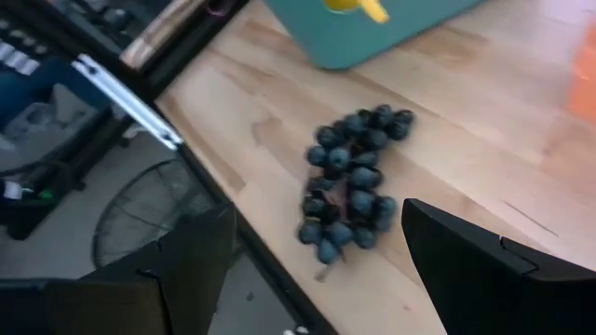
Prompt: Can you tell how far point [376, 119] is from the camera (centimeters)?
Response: 24.2 centimeters

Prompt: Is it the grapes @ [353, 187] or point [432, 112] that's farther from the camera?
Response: point [432, 112]

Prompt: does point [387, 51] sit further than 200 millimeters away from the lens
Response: yes

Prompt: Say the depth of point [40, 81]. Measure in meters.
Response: 1.497 meters

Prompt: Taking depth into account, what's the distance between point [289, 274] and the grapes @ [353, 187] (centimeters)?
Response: 9.5 centimeters

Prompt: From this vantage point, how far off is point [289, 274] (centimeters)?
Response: 25.9 centimeters

